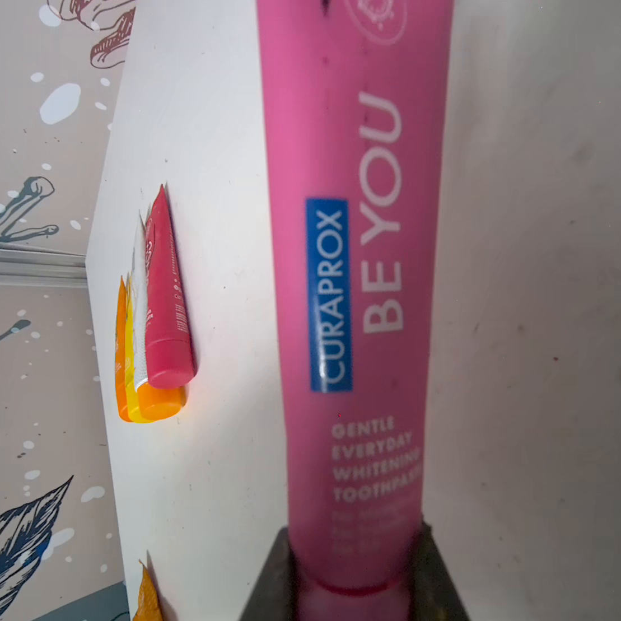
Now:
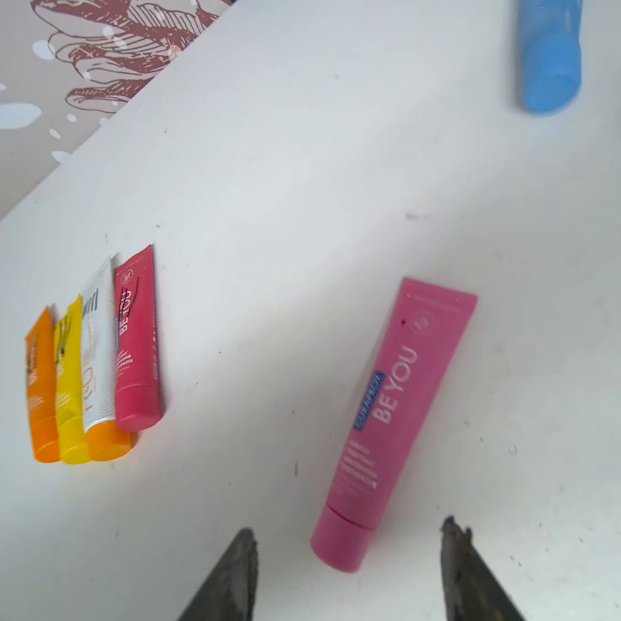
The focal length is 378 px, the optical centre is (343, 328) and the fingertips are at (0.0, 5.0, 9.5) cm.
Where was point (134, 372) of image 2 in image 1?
[156, 327]
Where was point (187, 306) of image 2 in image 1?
[197, 241]
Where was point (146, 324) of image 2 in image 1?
[166, 272]
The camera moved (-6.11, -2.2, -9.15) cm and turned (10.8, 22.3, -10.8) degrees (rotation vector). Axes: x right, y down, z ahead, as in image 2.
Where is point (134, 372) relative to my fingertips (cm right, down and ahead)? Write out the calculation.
In image 1: (156, 327)
Lens distortion: small
Corrected for the turn = (156, 327) rotated by (-10.8, -22.3, 10.8) degrees = (-91, 346)
Disparity in x = -91 - 134 = -225 px
Pixels from centre = -91 - 343 = -434 px
Depth = (focal length * move right - pixels from centre * move ahead) / disparity = (378 * (-6.11) - (-434) * (-9.15)) / (-225) = (-2309.58 - 3971.1) / (-225) = -6280.68 / (-225) = 27.9 cm
Right of the camera ≈ -15.5 cm
Down from the camera ≈ 3.0 cm
From the fingertips = (right, down, depth) - fingertips = (-15.5, 3.0, 27.9) - (0.0, 5.0, 9.5) = (-15.5, -2.0, 18.4) cm
Is that point where the fingertips would close? no
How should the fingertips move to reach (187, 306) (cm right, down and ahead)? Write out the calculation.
In image 1: (197, 241)
Lens distortion: small
Corrected for the turn = (197, 241) rotated by (-10.8, -22.3, 10.8) degrees = (16, 254)
Disparity in x = 16 - 187 = -171 px
Pixels from centre = 16 - 343 = -327 px
Depth = (focal length * move right - pixels from centre * move ahead) / disparity = (378 * (-6.11) - (-327) * (-9.15)) / (-171) = (-2309.58 - 2992.05) / (-171) = -5301.63 / (-171) = 31.0 cm
Right of the camera = (x - centre x) * depth / focal length = (187 - 343) * 31.0 / 378 = -12.8 cm
Down from the camera = (y - centre y) * depth / focal length = (306 - 328) * 31.0 / 378 = -1.8 cm
From the fingertips = (right, down, depth) - fingertips = (-12.8, -1.8, 31.0) - (0.0, 5.0, 9.5) = (-12.8, -6.8, 21.5) cm
Is that point where the fingertips would close? no
